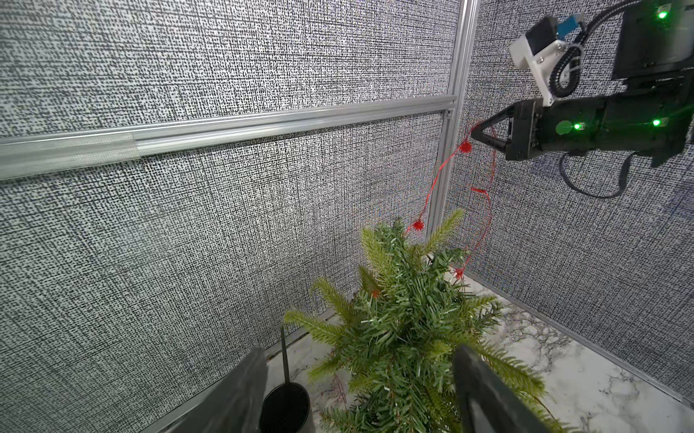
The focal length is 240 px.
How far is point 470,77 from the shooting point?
654mm

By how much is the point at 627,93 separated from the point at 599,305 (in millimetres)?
576

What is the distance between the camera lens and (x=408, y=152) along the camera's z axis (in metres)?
0.677

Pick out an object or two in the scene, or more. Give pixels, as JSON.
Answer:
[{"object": "bulb", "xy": [459, 273]}, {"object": "string lights", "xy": [418, 224]}]

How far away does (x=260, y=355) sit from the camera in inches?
3.88

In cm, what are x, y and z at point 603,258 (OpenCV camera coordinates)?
(57.2, 8.0, 55.6)

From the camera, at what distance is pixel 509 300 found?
674 mm

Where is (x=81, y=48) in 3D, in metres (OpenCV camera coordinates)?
(-0.299, -0.176, 0.265)

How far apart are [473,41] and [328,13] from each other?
1.377ft

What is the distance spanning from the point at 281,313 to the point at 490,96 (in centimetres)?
74.2

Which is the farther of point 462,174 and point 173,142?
point 462,174

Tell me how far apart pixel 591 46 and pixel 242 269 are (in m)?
0.805

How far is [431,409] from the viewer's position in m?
0.234

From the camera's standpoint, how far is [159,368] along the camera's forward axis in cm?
45.2

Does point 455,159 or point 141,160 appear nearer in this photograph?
point 141,160

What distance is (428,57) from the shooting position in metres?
0.596

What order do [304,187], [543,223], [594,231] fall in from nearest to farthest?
[304,187], [594,231], [543,223]

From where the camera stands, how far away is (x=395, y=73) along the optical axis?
21.60 inches
